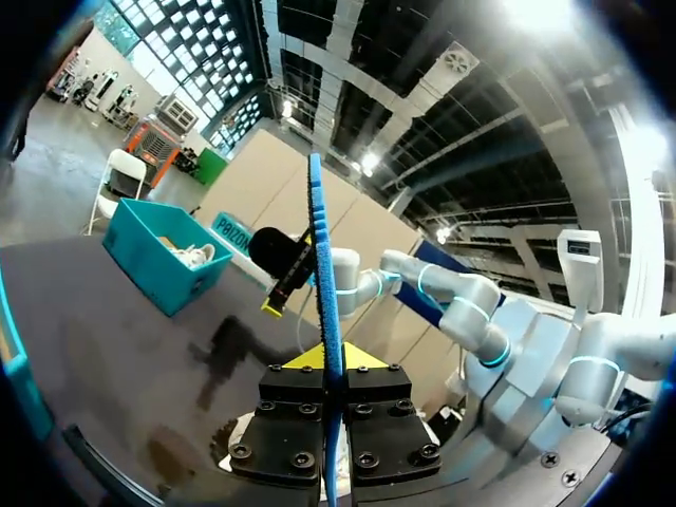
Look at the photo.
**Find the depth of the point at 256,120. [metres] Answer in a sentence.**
It's 7.16 metres away.

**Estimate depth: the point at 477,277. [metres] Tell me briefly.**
Maybe 0.51 metres.

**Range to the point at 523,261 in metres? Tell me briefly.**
5.31 metres.

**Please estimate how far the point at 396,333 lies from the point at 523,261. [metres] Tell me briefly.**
6.11 metres

